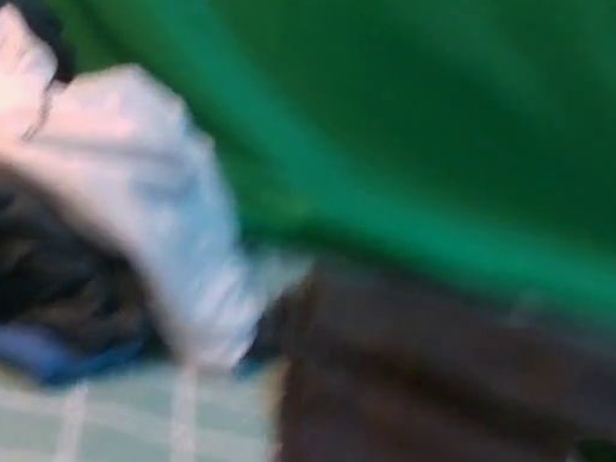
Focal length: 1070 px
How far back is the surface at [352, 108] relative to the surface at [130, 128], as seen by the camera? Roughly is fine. 18 centimeters
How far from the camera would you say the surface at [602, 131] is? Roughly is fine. 68 centimeters
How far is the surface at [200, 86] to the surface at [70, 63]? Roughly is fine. 10 centimeters
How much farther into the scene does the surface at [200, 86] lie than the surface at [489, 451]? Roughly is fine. 15 centimeters
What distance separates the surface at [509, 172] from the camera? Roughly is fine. 69 centimeters
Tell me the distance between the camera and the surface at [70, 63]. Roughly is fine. 57 centimeters
